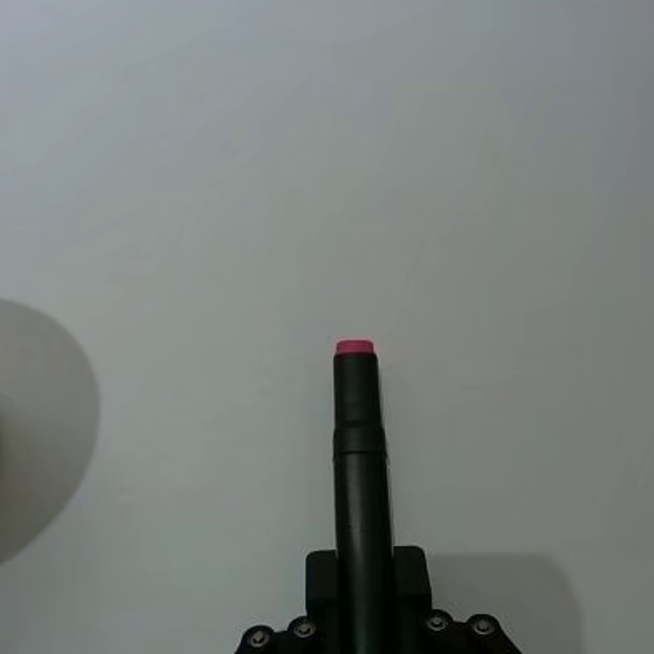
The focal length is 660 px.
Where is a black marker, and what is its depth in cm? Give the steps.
Location: (357, 475)
Edge pixels: (336, 520), (390, 517)
Size in the image = √((390 - 336)² + (520 - 517)²) = 54 px
True size ≈ 1.4 cm
Depth = focal length × true size / size in the image = 660 × 1.4 / 54 = 17.1 cm
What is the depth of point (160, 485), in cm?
21.8
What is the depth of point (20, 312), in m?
0.24
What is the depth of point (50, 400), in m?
0.23
